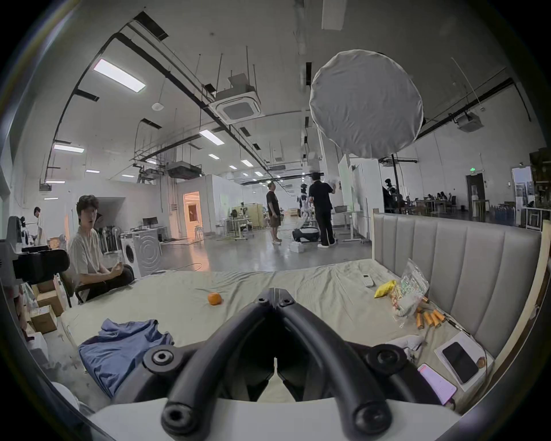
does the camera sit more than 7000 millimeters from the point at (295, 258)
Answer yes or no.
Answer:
no
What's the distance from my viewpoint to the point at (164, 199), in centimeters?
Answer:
690.6 centimeters
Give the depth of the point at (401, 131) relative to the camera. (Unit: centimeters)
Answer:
78.6 centimeters
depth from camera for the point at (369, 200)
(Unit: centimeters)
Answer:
301.4 centimeters
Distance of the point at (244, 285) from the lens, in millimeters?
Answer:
982 millimeters
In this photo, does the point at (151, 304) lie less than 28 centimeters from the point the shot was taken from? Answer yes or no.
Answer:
no
